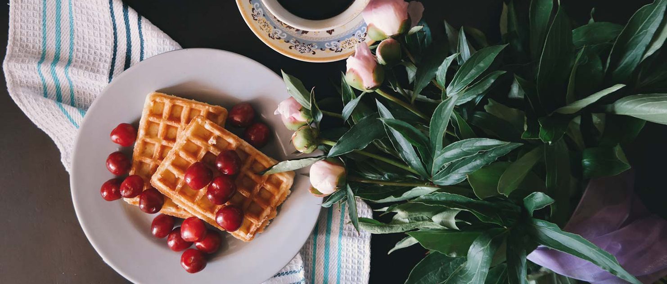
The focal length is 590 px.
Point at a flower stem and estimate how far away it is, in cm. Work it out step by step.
Location: (376, 157)
Edge pixels: (320, 139), (416, 170)
Size in pixels = sqrt((416 - 320)**2 + (170 - 139)**2) = 101 px
True size ~ 10.4 cm
Depth = focal length * true size / size in pixels = 590 * 10.4 / 101 = 60.8 cm
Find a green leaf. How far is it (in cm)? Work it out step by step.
Location: (556, 63)
Edge pixels: (549, 109), (561, 6)
Size in pixels = sqrt((561 - 549)**2 + (109 - 6)**2) = 104 px
True size ~ 9.5 cm
Depth = focal length * true size / size in pixels = 590 * 9.5 / 104 = 53.9 cm
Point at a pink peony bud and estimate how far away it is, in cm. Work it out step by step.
Location: (363, 69)
Edge pixels: (358, 43), (369, 90)
Size in pixels = sqrt((369 - 358)**2 + (90 - 43)**2) = 48 px
True size ~ 4.5 cm
Depth = focal length * true size / size in pixels = 590 * 4.5 / 48 = 55.3 cm
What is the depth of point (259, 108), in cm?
90.8
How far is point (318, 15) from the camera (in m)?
0.845
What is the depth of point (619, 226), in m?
0.545
